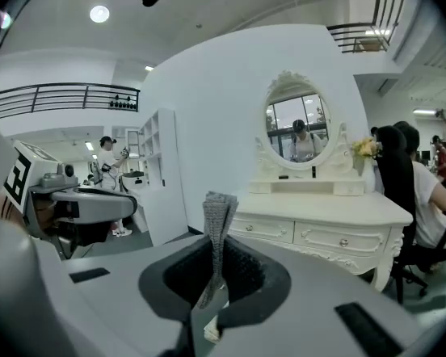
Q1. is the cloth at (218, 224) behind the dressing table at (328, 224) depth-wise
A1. no

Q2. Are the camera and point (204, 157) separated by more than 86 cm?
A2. yes

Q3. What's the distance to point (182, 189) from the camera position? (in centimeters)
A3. 172.0 cm

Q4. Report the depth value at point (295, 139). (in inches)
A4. 30.2 in

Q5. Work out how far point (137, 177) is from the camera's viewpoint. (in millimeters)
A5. 2277 mm

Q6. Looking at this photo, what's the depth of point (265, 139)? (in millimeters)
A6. 857 mm

